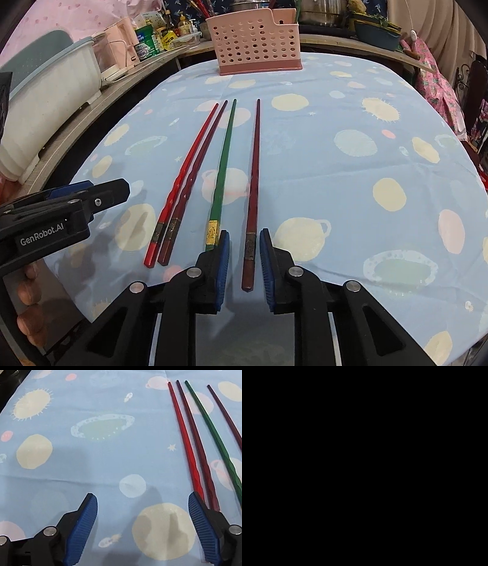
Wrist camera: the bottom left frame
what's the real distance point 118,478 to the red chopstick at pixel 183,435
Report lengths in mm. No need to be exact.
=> They're about 87 mm apart.
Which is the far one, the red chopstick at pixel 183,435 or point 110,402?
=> Looks like point 110,402.
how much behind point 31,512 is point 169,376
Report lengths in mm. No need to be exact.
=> Close to 93 mm.
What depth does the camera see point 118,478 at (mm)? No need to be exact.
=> 172 mm or so.
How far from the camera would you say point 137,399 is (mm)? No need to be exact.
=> Maybe 226 mm.
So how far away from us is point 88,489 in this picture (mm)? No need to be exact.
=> It's 169 mm away.
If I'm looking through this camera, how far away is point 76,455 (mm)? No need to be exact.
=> 187 mm or so.
